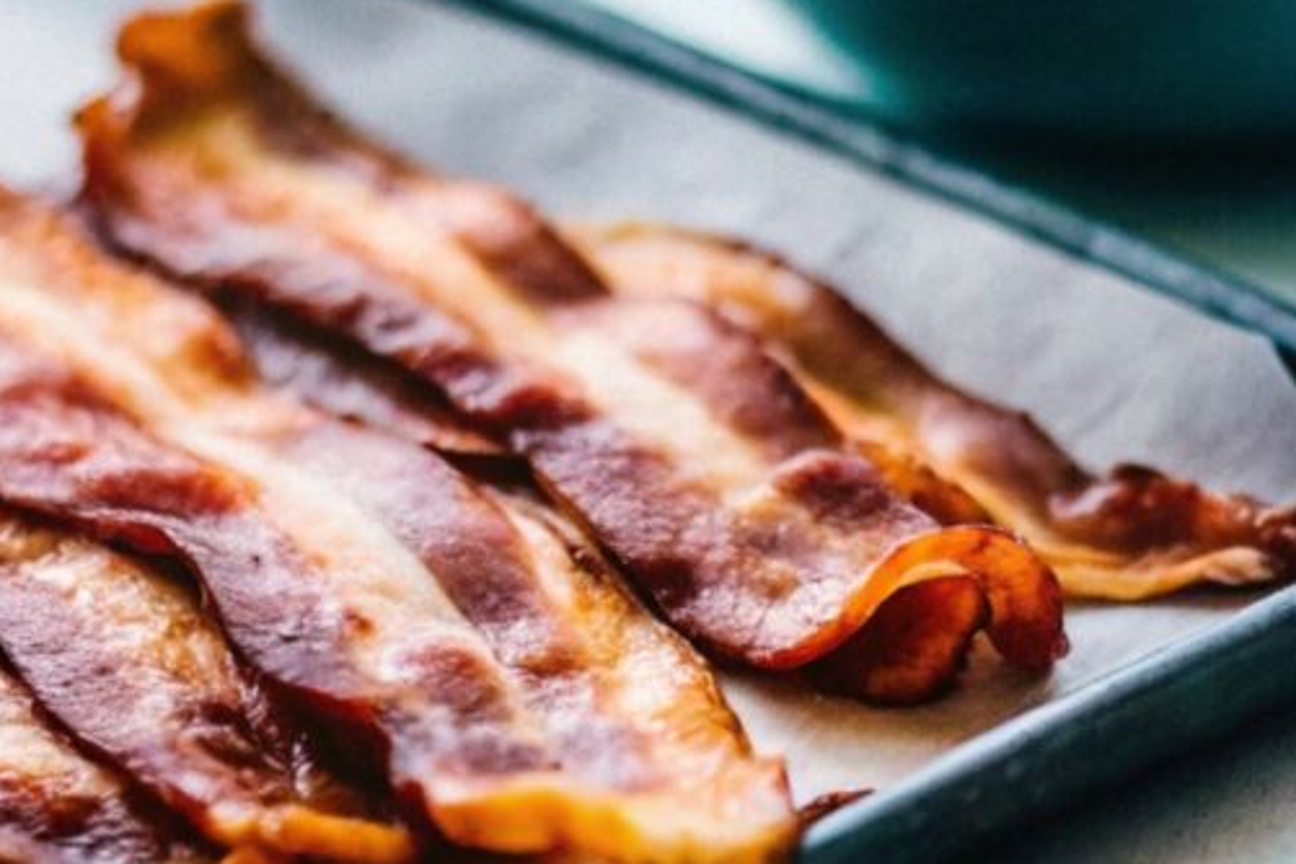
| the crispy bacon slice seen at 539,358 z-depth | 60.7 centimeters |
